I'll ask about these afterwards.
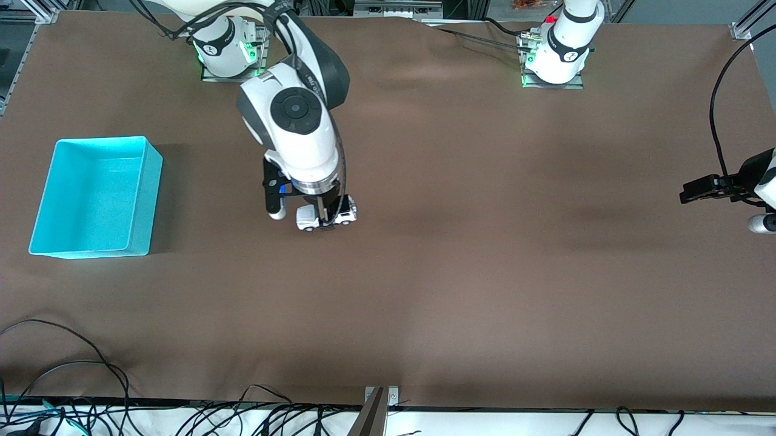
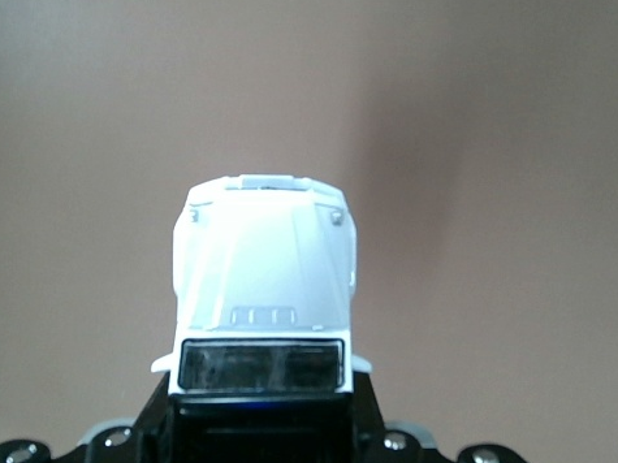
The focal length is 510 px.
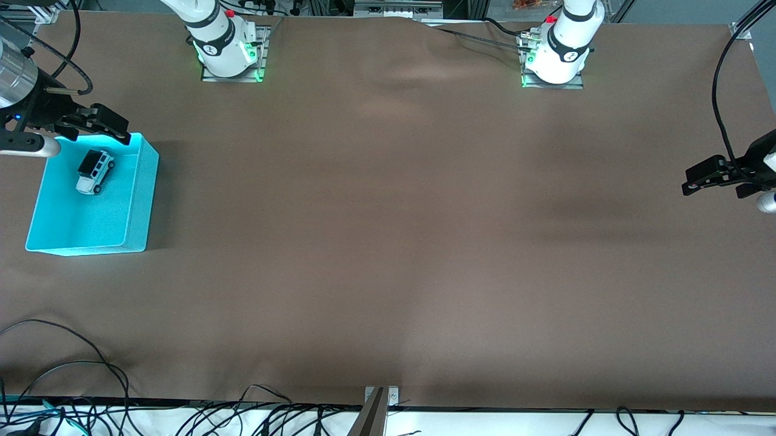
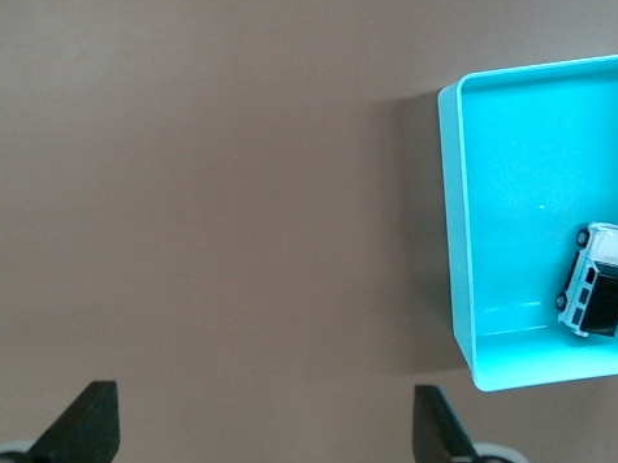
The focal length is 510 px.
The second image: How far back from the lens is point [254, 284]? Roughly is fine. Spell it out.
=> One hundred twenty-five millimetres.
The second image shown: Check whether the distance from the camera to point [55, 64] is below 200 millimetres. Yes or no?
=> No.
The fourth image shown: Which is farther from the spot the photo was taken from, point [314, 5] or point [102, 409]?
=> Point [314, 5].
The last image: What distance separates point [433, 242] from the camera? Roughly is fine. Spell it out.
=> Five hundred ninety-five millimetres.
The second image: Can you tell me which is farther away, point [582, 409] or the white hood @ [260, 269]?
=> Point [582, 409].
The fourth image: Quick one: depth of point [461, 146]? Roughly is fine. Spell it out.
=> Four hundred fifty-nine millimetres.
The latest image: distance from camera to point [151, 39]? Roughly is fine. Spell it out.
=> Five hundred thirty-five millimetres.
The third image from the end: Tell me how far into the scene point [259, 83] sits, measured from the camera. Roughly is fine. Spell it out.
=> Three hundred seventy-seven millimetres.
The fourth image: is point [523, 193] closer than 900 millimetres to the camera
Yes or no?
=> Yes.
